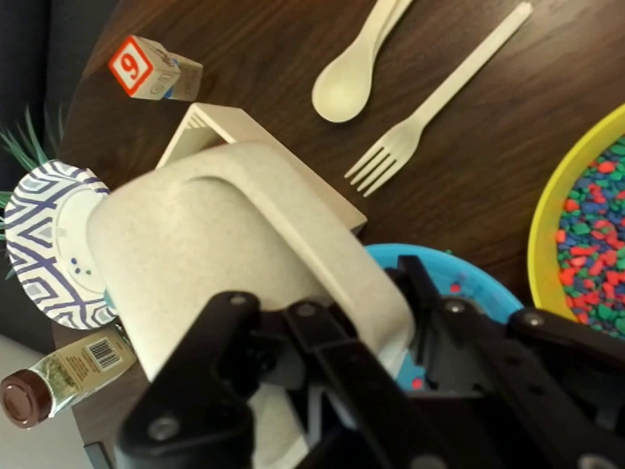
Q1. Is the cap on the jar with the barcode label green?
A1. No, the cap on that jar is brown.

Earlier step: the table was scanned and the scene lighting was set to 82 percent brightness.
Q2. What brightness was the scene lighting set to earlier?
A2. 82 percent

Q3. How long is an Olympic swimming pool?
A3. 50 metres

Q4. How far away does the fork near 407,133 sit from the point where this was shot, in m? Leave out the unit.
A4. 0.318

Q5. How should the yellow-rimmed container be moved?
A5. Keep it level and move it slowly so the small loose pieces inside don't spill.

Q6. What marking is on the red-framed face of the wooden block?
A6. A red digit, 9 or 6

